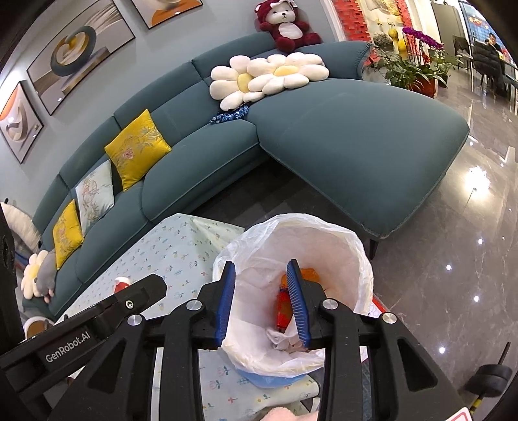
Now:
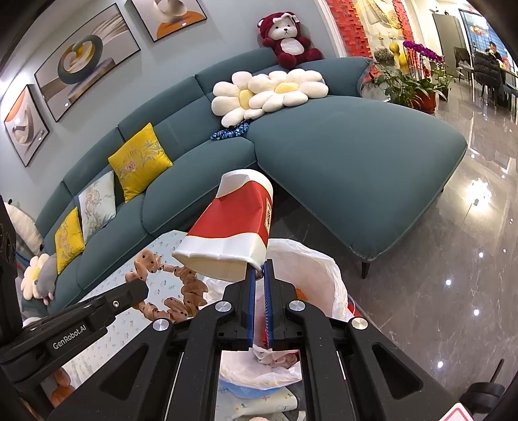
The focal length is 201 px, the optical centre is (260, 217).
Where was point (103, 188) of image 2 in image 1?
[100, 178]
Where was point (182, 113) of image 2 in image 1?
[179, 98]
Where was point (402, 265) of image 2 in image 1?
[409, 245]
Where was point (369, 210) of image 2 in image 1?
[380, 187]
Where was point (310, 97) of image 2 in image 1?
[311, 79]
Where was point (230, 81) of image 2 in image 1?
[228, 65]
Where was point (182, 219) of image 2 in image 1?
[184, 203]
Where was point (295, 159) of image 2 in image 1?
[301, 138]
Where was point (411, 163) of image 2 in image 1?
[418, 143]
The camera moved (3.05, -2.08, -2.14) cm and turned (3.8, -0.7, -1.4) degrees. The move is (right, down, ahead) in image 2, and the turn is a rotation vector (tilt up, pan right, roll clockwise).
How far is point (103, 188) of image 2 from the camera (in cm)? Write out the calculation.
In image 1: (100, 178)
Lens distortion: too large to triangulate
Depth by eye ≈ 108.1 cm
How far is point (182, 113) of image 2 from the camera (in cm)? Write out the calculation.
In image 1: (179, 98)
Lens distortion: too large to triangulate
Depth by eye ≈ 126.1 cm
